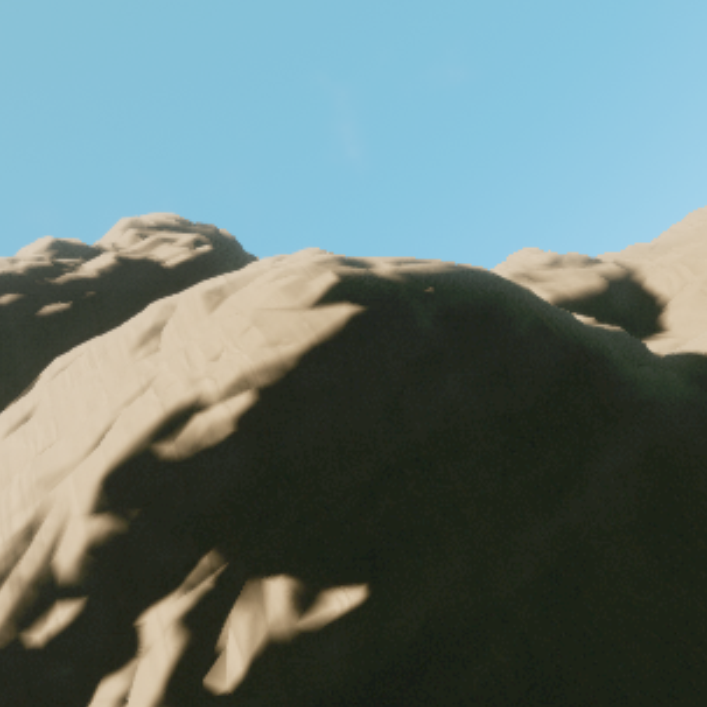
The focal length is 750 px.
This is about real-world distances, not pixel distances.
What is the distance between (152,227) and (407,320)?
3827 centimetres

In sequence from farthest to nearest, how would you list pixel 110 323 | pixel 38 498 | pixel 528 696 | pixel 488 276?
pixel 110 323
pixel 488 276
pixel 38 498
pixel 528 696

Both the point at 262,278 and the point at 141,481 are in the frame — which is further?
the point at 262,278

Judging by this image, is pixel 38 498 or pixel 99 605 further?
pixel 38 498

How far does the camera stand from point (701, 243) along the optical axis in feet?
238

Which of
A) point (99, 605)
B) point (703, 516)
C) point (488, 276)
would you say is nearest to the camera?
point (99, 605)

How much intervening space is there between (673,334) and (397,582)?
47.6m

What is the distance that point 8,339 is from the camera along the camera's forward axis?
2099 inches

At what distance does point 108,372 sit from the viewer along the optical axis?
41.9 meters

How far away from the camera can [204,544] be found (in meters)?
30.7

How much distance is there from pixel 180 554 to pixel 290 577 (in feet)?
15.9

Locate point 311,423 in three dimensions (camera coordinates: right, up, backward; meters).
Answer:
(-1.52, -2.89, -33.63)

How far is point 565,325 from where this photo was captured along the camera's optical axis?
43.7m

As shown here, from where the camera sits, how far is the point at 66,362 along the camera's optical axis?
1833 inches

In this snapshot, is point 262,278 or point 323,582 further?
point 262,278

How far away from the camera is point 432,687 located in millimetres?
27506

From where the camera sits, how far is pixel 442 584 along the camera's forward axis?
30.4 metres

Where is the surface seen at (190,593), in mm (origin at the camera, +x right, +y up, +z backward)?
(-5580, -8570, -29537)

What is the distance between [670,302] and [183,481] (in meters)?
56.1

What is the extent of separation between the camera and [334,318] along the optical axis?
117ft

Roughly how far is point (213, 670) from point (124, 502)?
746cm

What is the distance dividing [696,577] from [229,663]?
822 inches

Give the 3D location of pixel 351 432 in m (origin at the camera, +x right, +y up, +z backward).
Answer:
(0.18, -3.42, -34.52)
